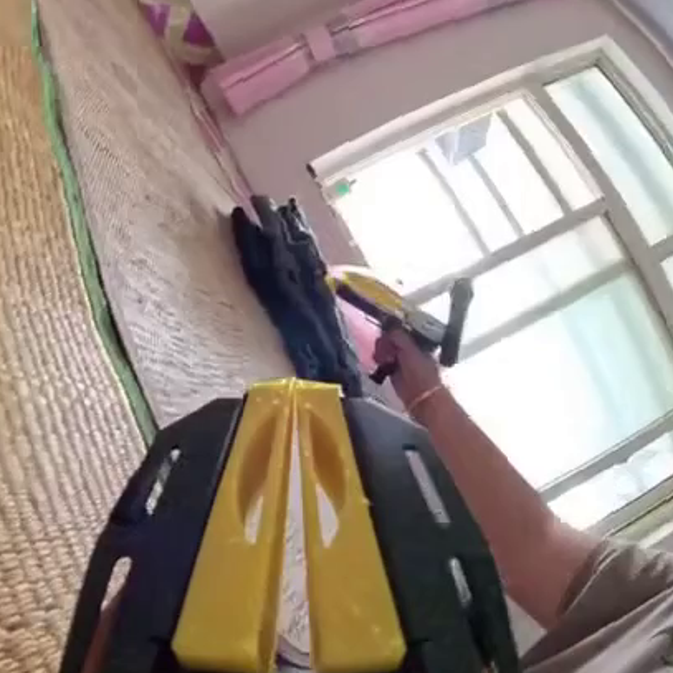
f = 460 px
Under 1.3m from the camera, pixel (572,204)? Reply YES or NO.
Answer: NO
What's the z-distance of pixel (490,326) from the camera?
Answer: 1.79m
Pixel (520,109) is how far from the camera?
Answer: 1.90m
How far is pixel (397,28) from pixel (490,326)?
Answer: 1.35m
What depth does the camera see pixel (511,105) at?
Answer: 1.91m
